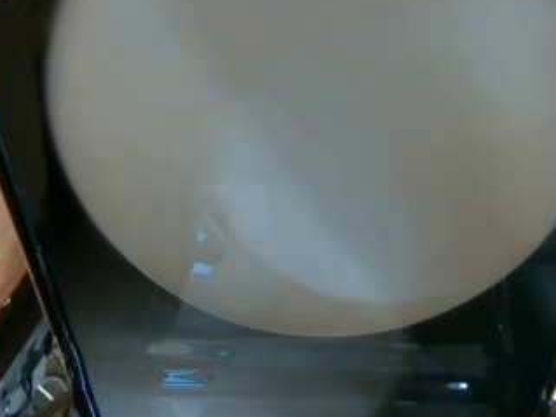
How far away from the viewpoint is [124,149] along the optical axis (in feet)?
0.20

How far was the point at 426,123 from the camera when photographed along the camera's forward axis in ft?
0.20

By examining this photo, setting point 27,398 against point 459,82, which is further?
point 27,398

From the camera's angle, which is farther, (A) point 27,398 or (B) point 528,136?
(A) point 27,398

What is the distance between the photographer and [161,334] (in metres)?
0.07

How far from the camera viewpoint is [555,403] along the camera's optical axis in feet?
0.27

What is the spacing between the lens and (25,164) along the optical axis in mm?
63

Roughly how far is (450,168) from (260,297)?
0.03 metres

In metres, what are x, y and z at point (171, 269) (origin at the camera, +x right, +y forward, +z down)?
(-0.013, 0.069, 0.007)

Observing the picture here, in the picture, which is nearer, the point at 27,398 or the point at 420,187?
the point at 420,187

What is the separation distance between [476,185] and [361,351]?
0.03 meters

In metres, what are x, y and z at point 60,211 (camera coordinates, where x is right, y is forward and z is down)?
(-0.024, 0.066, 0.000)

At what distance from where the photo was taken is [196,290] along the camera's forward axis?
0.232 feet

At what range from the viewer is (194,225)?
66 mm

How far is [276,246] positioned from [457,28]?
0.102ft

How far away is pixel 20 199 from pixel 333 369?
44 millimetres

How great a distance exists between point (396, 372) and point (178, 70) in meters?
0.05

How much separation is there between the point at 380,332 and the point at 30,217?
0.146ft

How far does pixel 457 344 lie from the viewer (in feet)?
0.24

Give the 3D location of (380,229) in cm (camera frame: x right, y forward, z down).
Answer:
(1.2, 6.6, 0.2)

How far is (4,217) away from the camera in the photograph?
35.5 centimetres
